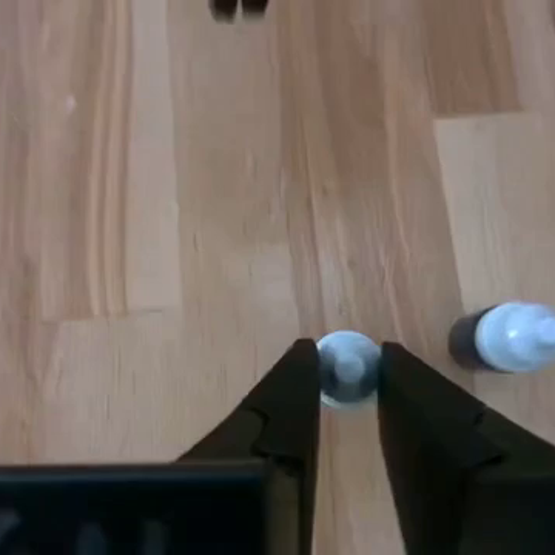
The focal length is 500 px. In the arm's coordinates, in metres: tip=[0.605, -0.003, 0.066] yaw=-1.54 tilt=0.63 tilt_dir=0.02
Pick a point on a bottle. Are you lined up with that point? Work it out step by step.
Bottle: pixel (511, 338)
Going straight down, the gripper lands at: (359, 368)
Error right in the picture ≈ 0.036 m
Error up in the picture ≈ 0.007 m
Picture right, in the arm's axes = (cos(yaw), sin(yaw)) = (cos(-1.54), sin(-1.54)) = (0.031, -1.000)
Picture up, in the arm's axes = (-sin(yaw), cos(yaw)) = (1.000, 0.031)
Move = error right × picture right + error up × picture up = 0.036 × (0.031, -1.000) + 0.007 × (1.000, 0.031) = (0.008, -0.036) m
New position = tip + move = (0.605, -0.003) + (0.008, -0.036) = (0.613, -0.039) m
Distance to move = √(0.008² + (-0.036)²) = 0.037 m
Lined up (within 0.02 m)? 0.037 ≥ 0.02, so no
